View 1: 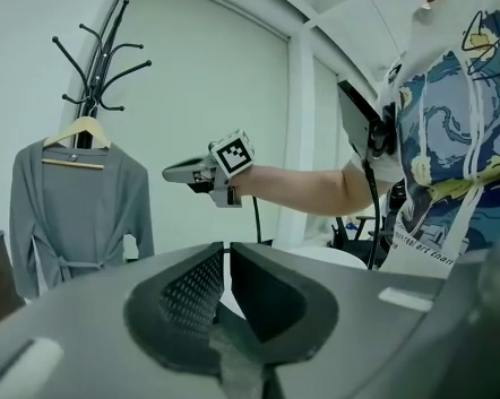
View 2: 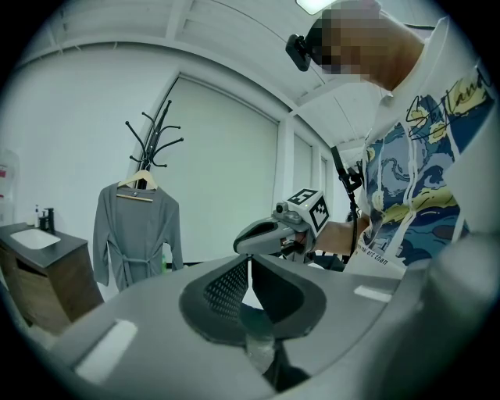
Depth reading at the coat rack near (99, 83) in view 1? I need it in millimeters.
362 mm, roughly.
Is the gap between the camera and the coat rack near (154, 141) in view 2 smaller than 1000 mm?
Yes
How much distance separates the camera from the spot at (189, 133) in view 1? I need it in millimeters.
About 918 mm from the camera.
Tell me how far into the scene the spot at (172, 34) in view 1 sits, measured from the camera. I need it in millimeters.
About 677 mm from the camera.
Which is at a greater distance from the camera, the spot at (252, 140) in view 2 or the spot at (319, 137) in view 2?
The spot at (319, 137) in view 2 is the farther one.
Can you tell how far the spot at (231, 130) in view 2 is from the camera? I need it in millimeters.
Around 1192 mm.
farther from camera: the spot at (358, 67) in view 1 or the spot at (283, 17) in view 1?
The spot at (358, 67) in view 1 is further.
